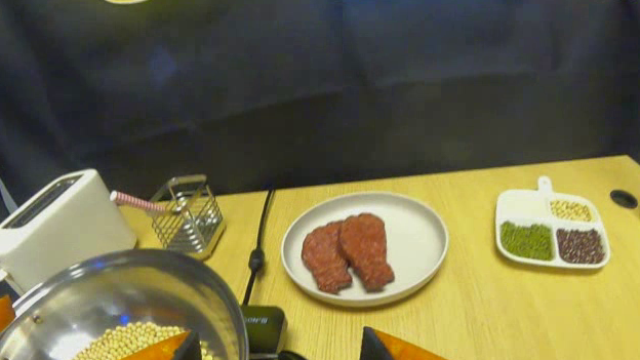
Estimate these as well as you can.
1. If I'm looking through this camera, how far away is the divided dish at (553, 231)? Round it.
Estimated at 35 centimetres.
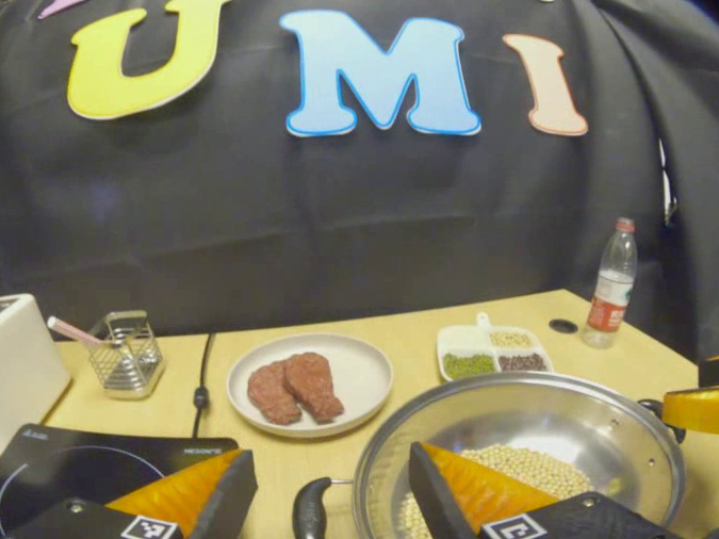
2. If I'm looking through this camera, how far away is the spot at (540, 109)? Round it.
Estimated at 64 centimetres.
